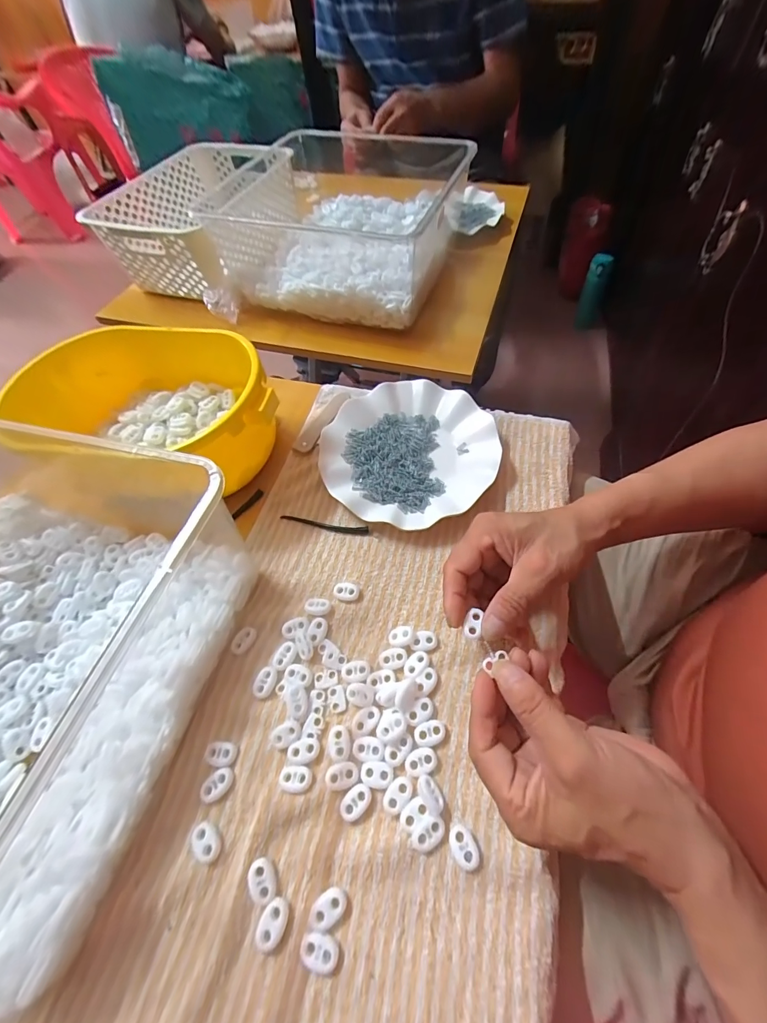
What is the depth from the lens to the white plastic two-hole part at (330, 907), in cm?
23.9
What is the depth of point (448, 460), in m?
0.413
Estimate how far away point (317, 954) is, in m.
0.227
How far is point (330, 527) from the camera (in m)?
0.384
